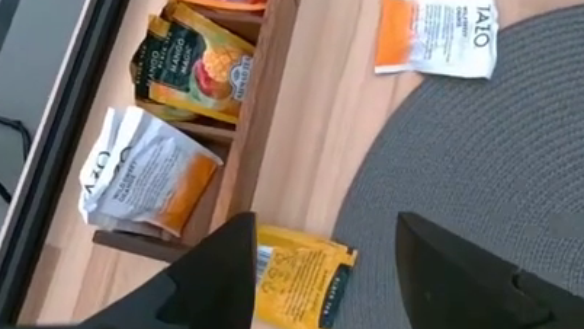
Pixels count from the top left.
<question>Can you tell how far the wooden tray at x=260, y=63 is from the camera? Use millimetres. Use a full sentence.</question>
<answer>The depth of the wooden tray at x=260, y=63 is 296 mm.</answer>
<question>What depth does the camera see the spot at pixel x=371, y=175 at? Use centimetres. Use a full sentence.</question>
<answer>The distance between the lens and the spot at pixel x=371, y=175 is 31.5 cm.</answer>
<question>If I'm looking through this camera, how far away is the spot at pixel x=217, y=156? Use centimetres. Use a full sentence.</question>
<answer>In camera coordinates, the spot at pixel x=217, y=156 has a depth of 32.4 cm.</answer>
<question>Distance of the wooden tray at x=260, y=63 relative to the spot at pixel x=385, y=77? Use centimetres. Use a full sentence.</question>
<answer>From the spot at pixel x=385, y=77 to the wooden tray at x=260, y=63 it is 9.0 cm.</answer>
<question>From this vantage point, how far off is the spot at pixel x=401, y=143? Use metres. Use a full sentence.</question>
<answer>In camera coordinates, the spot at pixel x=401, y=143 has a depth of 0.315 m.</answer>
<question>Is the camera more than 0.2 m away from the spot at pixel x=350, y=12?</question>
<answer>yes</answer>
